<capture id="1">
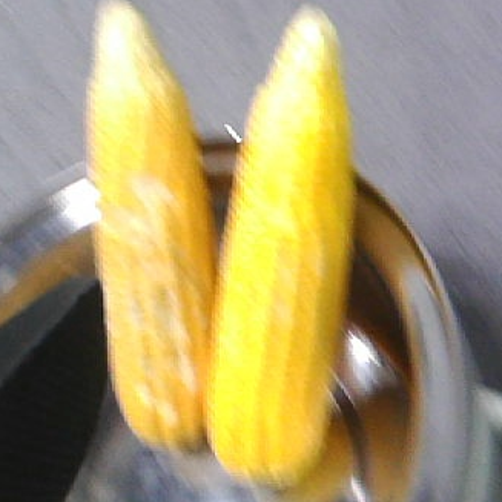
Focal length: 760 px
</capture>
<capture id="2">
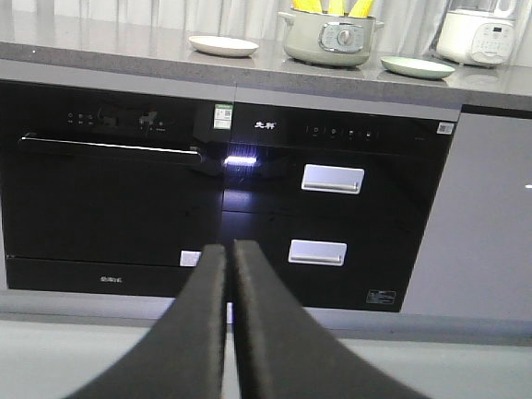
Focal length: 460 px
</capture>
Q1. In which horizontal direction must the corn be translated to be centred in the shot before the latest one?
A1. Right.

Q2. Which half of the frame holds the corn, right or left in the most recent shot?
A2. Right.

